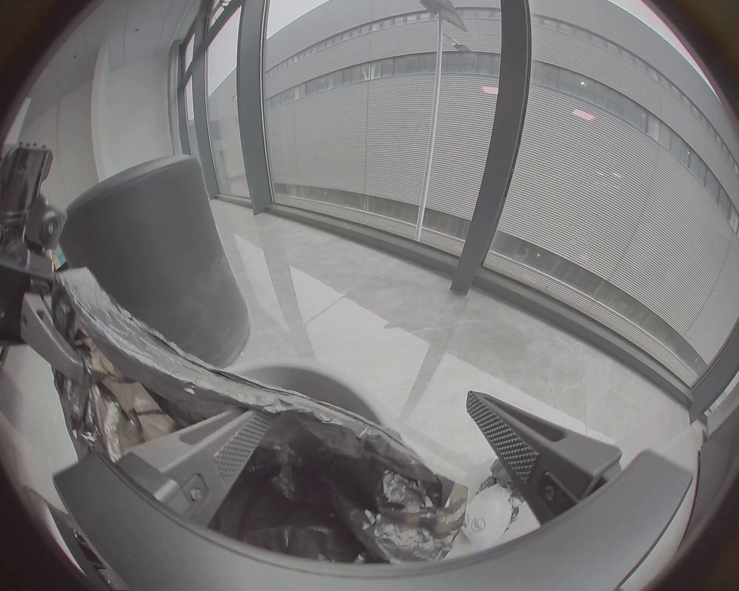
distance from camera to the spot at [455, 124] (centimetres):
48
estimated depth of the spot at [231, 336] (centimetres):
38
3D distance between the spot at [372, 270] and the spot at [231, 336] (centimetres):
49
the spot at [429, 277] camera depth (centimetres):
68
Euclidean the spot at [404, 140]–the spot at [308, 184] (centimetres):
62
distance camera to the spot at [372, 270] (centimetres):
71
